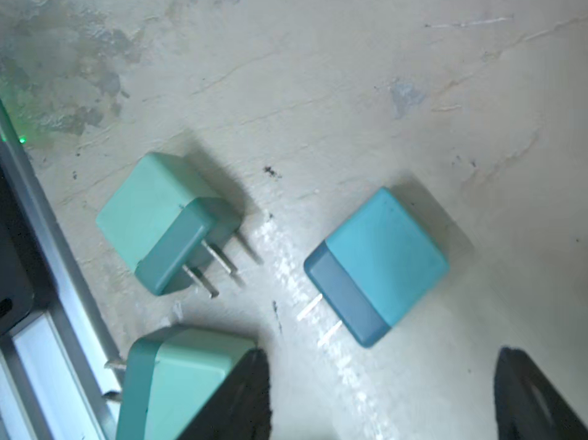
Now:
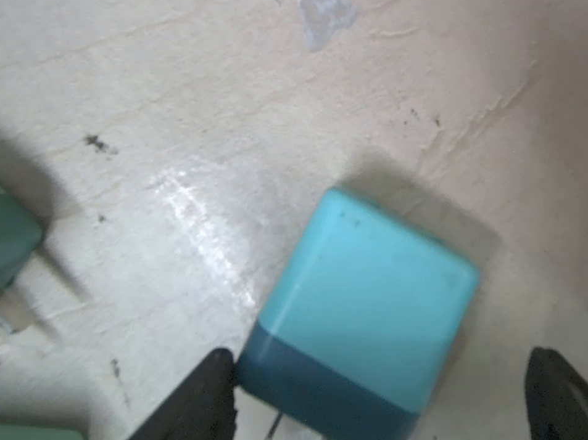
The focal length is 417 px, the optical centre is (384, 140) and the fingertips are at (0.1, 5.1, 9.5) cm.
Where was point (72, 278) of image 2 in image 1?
[253, 250]
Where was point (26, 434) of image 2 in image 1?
[228, 338]
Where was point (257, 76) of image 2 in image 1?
[363, 133]
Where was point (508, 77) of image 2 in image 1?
[520, 137]
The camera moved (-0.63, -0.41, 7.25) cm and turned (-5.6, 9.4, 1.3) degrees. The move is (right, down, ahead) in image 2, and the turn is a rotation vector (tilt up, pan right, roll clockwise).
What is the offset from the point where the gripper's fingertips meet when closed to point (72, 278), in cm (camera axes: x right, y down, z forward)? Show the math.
Same point in image 1: (253, 250)
Lens distortion: small
Without the rotation = (253, 250) rotated by (5.6, -9.4, -1.3) degrees = (179, 217)
Disparity in x = 179 - 72 = 107 px
Pixels from centre = 179 - 384 = -205 px
Depth = (focal length * move right - pixels from centre * move ahead) / disparity = (417 * (-0.63) - (-205) * 7.25) / 107 = (-262.71 - (-1486.25)) / 107 = 1223.54 / 107 = 11.4 cm
Right of the camera: about -8.5 cm
Down from the camera: about 3.6 cm
From the fingertips = (right, down, depth) - fingertips = (-8.5, 3.6, 11.4) - (0.1, 5.1, 9.5) = (-8.6, -1.5, 1.9) cm
Between the fingers? no
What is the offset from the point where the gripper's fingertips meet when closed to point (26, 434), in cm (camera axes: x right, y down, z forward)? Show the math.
Same point in image 1: (228, 338)
Lens distortion: small
Without the rotation = (228, 338) rotated by (5.6, -9.4, -1.3) degrees = (157, 307)
Disparity in x = 157 - 26 = 131 px
Pixels from centre = 157 - 384 = -227 px
Depth = (focal length * move right - pixels from centre * move ahead) / disparity = (417 * (-0.63) - (-227) * 7.25) / 131 = (-262.71 - (-1645.75)) / 131 = 1383.04 / 131 = 10.6 cm
Right of the camera: about -9.1 cm
Down from the camera: about 7.0 cm
From the fingertips = (right, down, depth) - fingertips = (-9.1, 7.0, 10.6) - (0.1, 5.1, 9.5) = (-9.2, 1.9, 1.1) cm
Between the fingers? no
